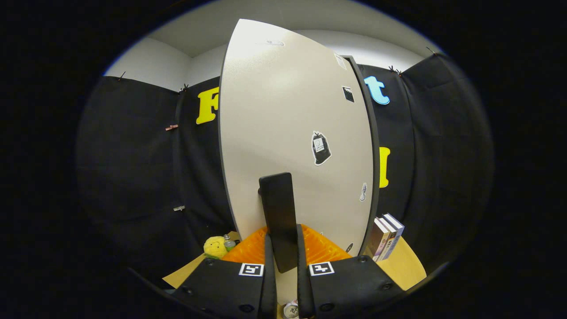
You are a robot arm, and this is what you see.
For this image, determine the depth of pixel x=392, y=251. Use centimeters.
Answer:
29.7 cm.
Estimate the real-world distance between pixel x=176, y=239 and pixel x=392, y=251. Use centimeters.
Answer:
122.3 cm.
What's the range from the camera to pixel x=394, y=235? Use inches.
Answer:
11.3 in.
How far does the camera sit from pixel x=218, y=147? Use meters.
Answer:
0.843 m.
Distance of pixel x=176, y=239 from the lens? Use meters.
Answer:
0.643 m.
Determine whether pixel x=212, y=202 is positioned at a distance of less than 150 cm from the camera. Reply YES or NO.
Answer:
YES.
